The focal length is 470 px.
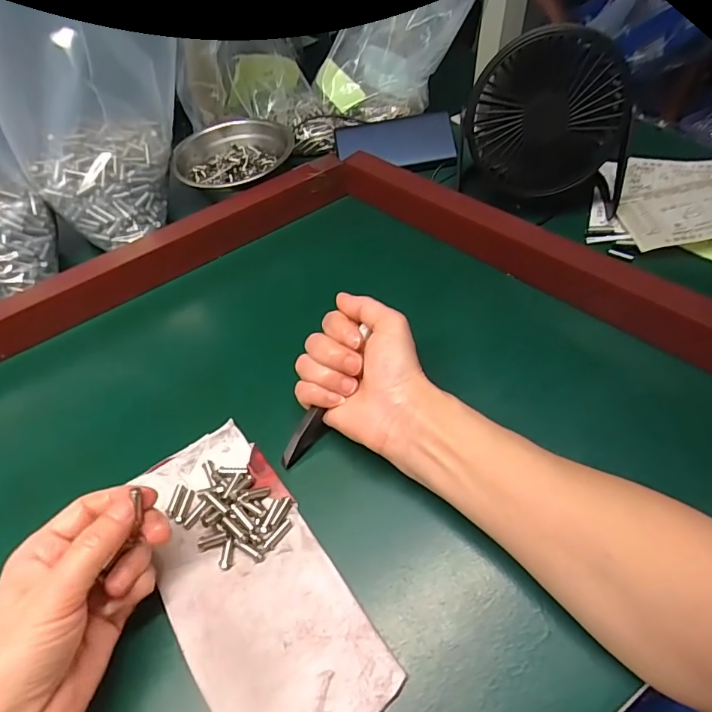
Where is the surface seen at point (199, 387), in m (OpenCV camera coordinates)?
(-0.195, 0.040, 0.591)

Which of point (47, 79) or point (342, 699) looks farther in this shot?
point (47, 79)

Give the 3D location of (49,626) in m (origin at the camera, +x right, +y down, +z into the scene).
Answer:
(-0.134, 0.118, 0.207)

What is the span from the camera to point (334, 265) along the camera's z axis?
1.819 ft

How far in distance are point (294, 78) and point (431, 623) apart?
571 millimetres

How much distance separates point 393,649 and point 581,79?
1.373ft

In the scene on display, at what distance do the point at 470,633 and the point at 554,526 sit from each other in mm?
73

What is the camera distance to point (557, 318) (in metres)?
0.364

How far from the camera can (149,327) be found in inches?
21.41

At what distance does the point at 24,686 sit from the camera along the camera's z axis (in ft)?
0.639

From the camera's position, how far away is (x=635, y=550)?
215 millimetres

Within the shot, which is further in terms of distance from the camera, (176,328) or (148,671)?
(176,328)

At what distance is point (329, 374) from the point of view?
30.7cm

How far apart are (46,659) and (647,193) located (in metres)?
0.543

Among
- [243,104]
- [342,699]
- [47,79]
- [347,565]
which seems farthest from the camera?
[243,104]

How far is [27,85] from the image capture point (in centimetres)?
38.6

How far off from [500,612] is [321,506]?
11.6cm

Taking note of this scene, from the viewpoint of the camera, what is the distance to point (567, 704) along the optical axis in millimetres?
226

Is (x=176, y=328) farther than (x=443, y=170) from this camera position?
Yes

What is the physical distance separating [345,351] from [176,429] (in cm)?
36.7

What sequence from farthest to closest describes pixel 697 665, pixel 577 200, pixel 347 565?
pixel 577 200 > pixel 347 565 > pixel 697 665

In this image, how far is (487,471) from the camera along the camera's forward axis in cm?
25.4

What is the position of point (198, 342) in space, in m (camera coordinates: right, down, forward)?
(-0.192, -0.016, 0.578)
